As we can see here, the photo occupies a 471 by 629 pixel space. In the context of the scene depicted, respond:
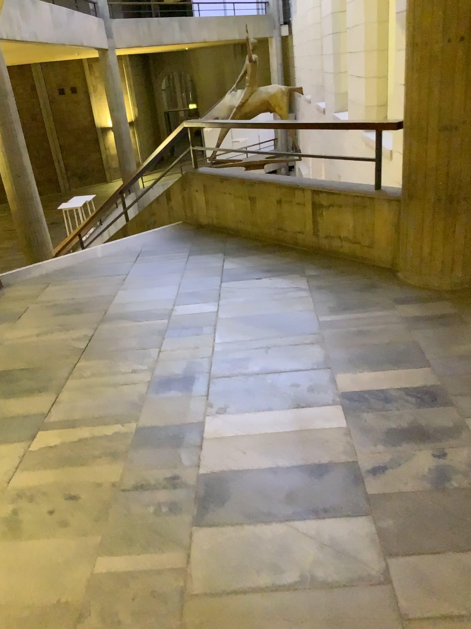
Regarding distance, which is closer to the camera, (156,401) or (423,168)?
(156,401)

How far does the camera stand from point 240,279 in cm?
374

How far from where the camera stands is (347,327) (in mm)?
2930

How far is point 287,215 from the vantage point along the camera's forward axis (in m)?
4.20

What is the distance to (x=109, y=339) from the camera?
312 cm

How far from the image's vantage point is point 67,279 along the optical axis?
4.16 m

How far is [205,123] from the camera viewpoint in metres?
4.82

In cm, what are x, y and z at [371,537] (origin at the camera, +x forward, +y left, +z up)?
(166, -43, -70)

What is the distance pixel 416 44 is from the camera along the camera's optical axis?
9.11 feet

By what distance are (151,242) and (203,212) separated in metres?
0.58

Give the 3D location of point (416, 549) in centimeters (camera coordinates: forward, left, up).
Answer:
(160, -54, -71)

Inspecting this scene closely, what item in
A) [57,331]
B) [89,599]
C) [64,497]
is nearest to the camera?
[89,599]

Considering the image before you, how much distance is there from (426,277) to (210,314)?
135 centimetres

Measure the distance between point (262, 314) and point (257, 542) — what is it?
1.67 m

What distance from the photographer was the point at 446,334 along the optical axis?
2.73 m

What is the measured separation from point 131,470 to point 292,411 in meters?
0.72

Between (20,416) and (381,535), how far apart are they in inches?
66.9

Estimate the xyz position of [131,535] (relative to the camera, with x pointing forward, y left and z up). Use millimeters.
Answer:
(1772, 348, -737)

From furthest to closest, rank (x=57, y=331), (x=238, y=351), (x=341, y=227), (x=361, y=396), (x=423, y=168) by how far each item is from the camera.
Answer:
(x=341, y=227), (x=57, y=331), (x=423, y=168), (x=238, y=351), (x=361, y=396)

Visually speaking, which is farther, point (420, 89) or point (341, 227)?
point (341, 227)

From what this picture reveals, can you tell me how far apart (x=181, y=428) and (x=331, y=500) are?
738 mm

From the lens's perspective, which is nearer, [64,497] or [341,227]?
[64,497]

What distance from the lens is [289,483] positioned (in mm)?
1907
